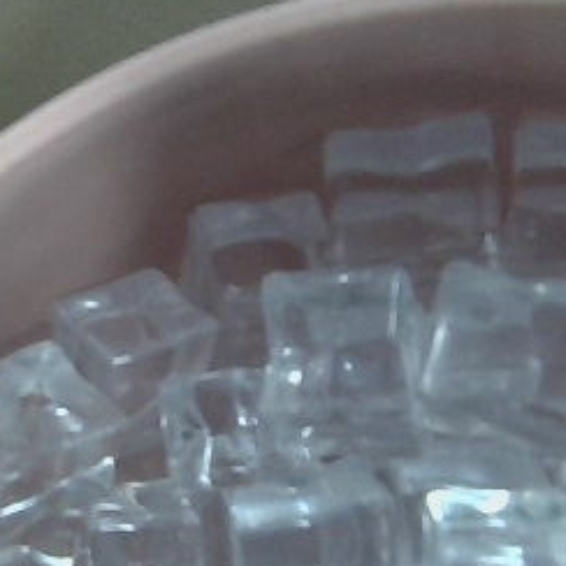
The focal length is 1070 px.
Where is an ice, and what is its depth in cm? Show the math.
Position in the image: (520, 356)
Endpoints: (506, 429), (534, 281)
Size in pixels = sqrt((534 - 506)^2 + (429 - 281)^2) = 151 px
Actual size: about 2.2 cm
Distance from the camera = focal length * actual size / size in pixels = 1070 * 2.2 / 151 = 15.6 cm
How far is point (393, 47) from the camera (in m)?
0.126
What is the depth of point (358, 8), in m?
0.116
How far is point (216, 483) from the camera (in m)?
0.168
